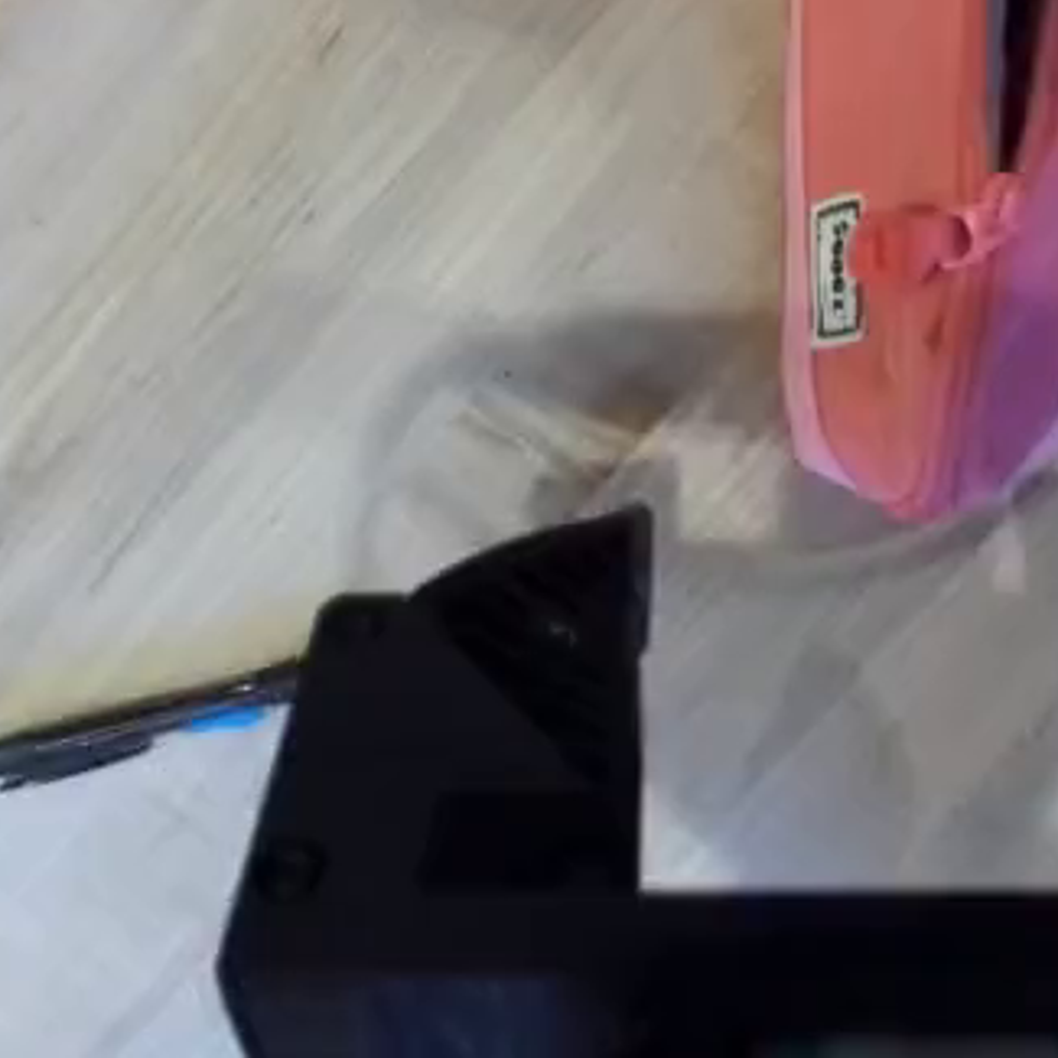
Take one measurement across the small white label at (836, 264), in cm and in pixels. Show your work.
True size: about 3.6 cm
Endpoints: (835, 200), (839, 346)
Size in pixels = sqrt((839 - 835)^2 + (346 - 200)^2) = 146 px
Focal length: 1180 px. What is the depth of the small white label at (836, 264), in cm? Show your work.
Depth = focal length * true size / size in pixels = 1180 * 3.6 / 146 = 29.1 cm
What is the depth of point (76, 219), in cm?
35.4
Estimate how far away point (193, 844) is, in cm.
35.3
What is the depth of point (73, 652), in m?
0.355
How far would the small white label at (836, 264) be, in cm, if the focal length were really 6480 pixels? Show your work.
Depth = focal length * true size / size in pixels = 6480 * 3.6 / 146 = 159.8 cm
